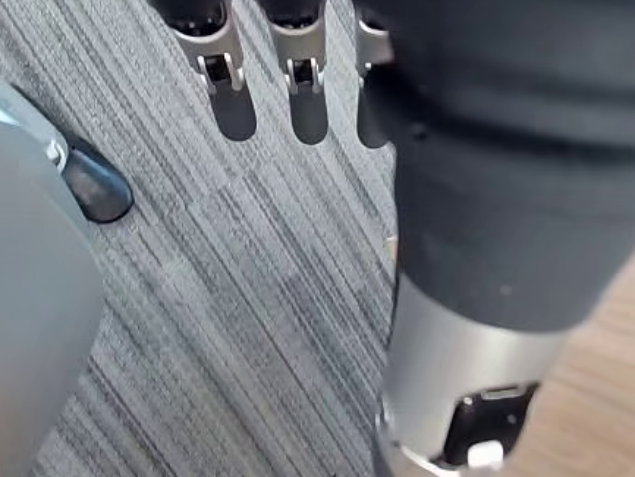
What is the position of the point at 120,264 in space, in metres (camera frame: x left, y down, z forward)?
(0.235, 0.031, 0.566)

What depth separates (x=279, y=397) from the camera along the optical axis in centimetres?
62.3

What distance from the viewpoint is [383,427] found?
0.267 ft

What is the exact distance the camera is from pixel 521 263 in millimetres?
50

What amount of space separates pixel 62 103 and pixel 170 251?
21.2 cm

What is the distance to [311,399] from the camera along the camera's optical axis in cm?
63.7

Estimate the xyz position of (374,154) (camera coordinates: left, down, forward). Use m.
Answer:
(-0.089, -0.129, 0.668)

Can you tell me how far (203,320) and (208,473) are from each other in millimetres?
192

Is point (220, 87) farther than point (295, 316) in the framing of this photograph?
No

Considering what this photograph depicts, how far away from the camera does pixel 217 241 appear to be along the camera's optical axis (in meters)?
0.599

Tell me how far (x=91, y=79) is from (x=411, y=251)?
60.2 centimetres

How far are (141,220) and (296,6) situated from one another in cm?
51.2

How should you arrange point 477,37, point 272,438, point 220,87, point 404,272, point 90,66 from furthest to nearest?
point 272,438, point 90,66, point 220,87, point 404,272, point 477,37

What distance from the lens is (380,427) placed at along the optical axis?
8.2 centimetres

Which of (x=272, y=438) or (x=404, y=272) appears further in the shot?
(x=272, y=438)

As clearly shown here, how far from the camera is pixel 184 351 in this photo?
1.925ft

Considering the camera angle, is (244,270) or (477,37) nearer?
(477,37)

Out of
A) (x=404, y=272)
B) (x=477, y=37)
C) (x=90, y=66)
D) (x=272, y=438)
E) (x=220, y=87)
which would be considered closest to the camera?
(x=477, y=37)

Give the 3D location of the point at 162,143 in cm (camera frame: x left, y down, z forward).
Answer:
(19.5, -12.2, 57.9)

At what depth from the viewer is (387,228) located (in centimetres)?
67.4

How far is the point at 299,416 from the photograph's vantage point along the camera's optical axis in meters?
0.631

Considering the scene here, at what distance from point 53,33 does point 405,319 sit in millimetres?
627

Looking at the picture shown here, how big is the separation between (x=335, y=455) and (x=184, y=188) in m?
0.425
